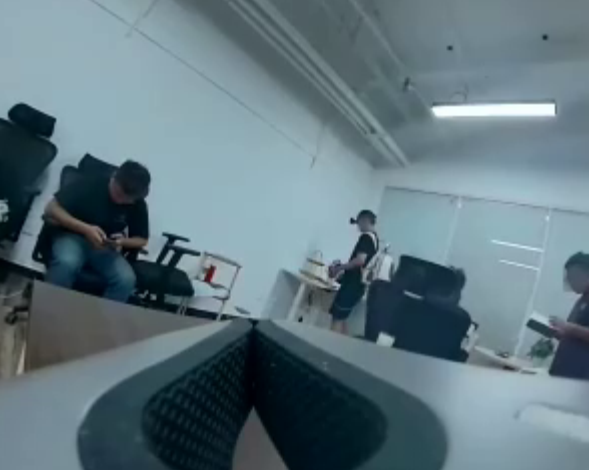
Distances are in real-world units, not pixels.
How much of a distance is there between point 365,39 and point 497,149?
227.9cm

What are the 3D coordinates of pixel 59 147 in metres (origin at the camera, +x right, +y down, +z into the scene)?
(-1.687, -0.584, 1.717)

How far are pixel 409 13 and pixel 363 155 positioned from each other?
211.9 centimetres

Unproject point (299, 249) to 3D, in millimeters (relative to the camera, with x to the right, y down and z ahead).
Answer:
(65, 176, 3824)

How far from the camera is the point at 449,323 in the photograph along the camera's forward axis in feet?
4.525

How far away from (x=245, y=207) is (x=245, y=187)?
0.209m

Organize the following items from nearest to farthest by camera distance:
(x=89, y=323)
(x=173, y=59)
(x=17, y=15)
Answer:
1. (x=89, y=323)
2. (x=17, y=15)
3. (x=173, y=59)

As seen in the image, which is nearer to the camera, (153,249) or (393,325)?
(393,325)

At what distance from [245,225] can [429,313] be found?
2120 mm

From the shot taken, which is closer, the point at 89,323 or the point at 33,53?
the point at 89,323

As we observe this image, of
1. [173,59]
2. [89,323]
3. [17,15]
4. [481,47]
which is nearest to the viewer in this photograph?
[89,323]

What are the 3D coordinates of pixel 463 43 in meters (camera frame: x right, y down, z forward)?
(2.016, -2.082, 2.853)

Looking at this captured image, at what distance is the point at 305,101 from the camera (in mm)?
3373

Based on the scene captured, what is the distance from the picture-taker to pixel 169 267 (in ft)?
6.429

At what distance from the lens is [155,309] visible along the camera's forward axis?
2.221m

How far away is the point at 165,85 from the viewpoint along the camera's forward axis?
2.167 metres

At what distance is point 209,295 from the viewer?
2.518 m

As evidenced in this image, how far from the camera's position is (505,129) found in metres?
3.606

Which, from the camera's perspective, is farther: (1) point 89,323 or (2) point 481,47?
(2) point 481,47

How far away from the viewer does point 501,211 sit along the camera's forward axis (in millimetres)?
3471

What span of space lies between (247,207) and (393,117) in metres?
2.810

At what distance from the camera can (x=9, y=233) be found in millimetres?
1300

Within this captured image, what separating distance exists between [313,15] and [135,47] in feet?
6.914
